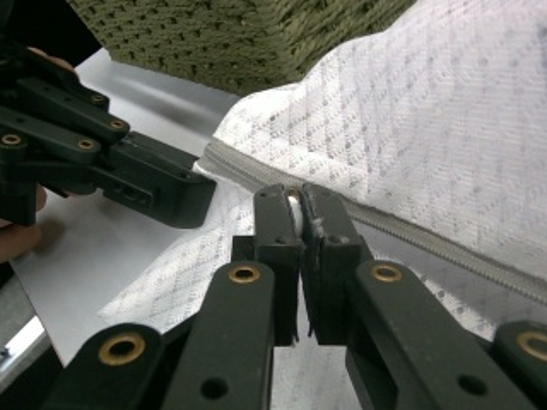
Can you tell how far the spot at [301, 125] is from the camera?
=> 5.6in.
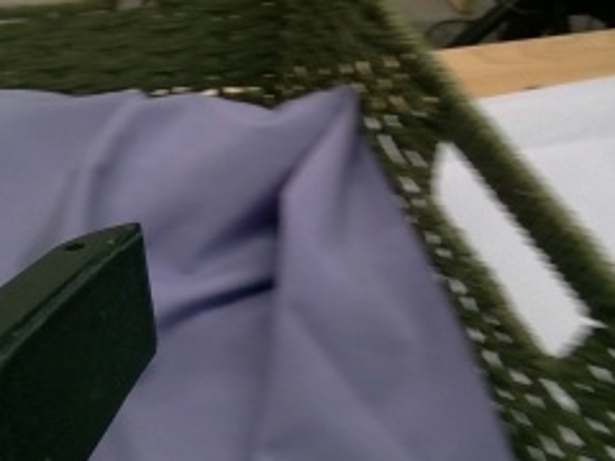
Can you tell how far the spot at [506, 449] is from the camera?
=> 7.5in.
